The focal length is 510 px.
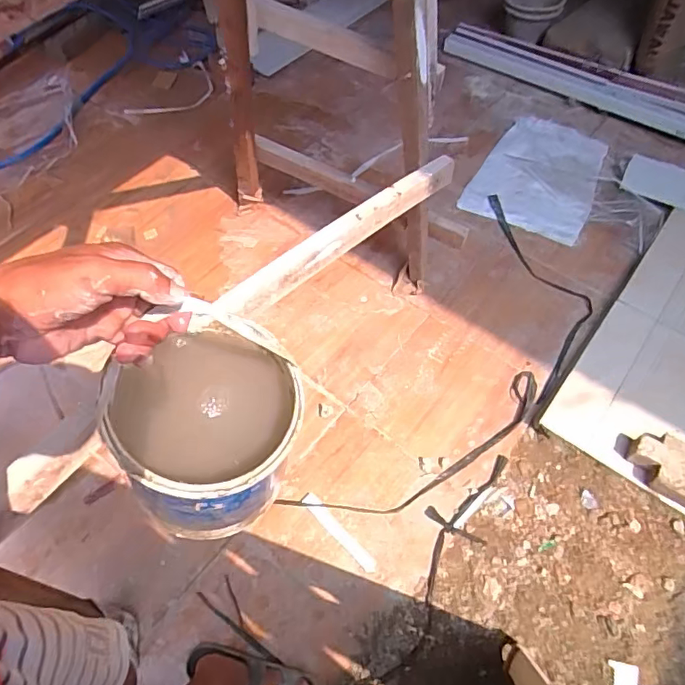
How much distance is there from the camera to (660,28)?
163.5 cm

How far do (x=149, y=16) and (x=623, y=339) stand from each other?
2.053m

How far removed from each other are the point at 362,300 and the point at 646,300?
0.774m

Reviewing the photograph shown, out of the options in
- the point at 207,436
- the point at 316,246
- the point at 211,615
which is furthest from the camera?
the point at 211,615

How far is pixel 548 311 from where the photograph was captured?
143.2 cm

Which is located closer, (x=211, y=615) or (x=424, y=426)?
(x=211, y=615)

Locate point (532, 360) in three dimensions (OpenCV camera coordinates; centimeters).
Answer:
(49.9, 4.7, 134.5)

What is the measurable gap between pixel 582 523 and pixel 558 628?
22.3cm

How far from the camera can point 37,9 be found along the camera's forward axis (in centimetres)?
80.7

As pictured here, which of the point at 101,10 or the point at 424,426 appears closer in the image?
the point at 424,426

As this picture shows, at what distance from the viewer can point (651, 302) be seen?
1.396 metres

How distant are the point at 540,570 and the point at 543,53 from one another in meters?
1.746

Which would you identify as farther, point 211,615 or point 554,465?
point 554,465

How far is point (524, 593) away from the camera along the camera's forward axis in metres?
1.046

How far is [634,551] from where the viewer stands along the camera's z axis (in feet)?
3.519

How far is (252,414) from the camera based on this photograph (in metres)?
0.498

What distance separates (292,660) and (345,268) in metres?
0.979

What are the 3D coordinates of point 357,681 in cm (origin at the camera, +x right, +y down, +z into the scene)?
(2.8, 64.3, 97.6)

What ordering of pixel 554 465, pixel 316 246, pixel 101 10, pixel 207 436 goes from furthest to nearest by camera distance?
1. pixel 101 10
2. pixel 554 465
3. pixel 316 246
4. pixel 207 436

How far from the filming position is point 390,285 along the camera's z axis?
147.6 cm

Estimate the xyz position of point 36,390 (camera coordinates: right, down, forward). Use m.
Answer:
(-0.768, 0.121, 1.290)

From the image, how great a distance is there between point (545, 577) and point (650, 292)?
83.6 cm

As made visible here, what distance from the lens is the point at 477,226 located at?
5.178ft
